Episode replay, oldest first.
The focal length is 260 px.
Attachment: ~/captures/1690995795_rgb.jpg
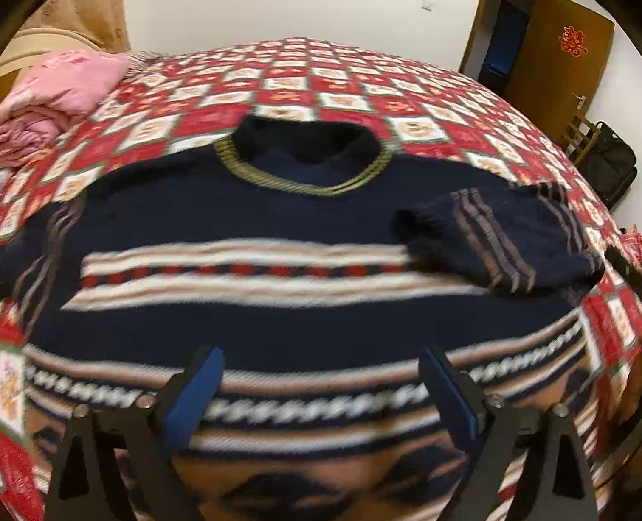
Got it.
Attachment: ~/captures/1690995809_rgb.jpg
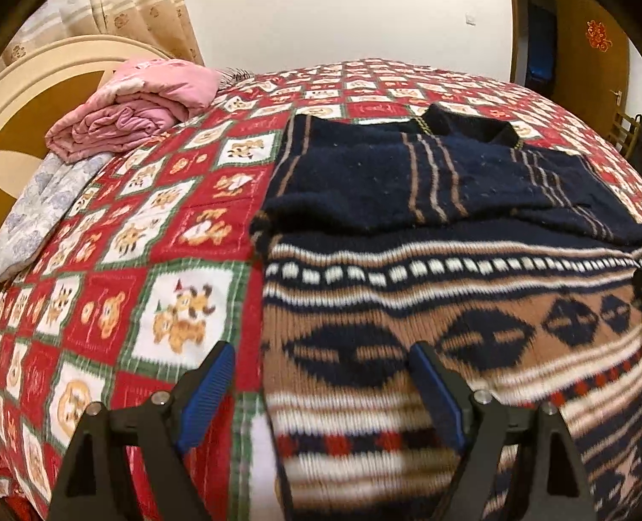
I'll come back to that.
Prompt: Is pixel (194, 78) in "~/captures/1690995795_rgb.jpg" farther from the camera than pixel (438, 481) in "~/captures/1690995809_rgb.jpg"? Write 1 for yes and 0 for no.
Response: 1

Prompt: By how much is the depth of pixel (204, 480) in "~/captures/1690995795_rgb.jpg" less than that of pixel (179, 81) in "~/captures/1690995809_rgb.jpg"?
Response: 0.396 metres

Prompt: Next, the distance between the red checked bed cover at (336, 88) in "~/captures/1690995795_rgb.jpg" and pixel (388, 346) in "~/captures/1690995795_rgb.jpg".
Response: 0.460 metres

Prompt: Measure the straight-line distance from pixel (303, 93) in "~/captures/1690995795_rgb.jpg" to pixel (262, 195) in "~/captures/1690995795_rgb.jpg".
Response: 0.285 metres

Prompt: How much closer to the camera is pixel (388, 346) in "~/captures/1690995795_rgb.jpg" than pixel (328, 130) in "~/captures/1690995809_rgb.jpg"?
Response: 0.115 metres

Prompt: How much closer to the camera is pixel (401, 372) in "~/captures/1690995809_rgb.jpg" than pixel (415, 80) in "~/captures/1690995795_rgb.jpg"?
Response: 0.447 metres

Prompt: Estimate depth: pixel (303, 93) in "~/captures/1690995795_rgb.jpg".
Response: 0.372 metres

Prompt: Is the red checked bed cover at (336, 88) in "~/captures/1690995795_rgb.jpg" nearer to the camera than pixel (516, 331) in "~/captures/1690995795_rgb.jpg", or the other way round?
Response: pixel (516, 331) in "~/captures/1690995795_rgb.jpg"

